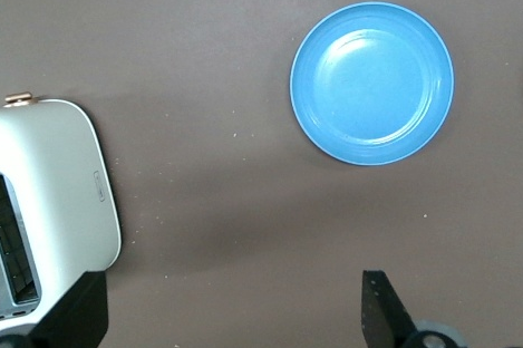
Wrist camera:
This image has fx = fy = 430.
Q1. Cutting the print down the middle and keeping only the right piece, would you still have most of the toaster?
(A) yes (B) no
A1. (B) no

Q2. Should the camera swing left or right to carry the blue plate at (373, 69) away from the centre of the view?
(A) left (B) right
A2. (A) left

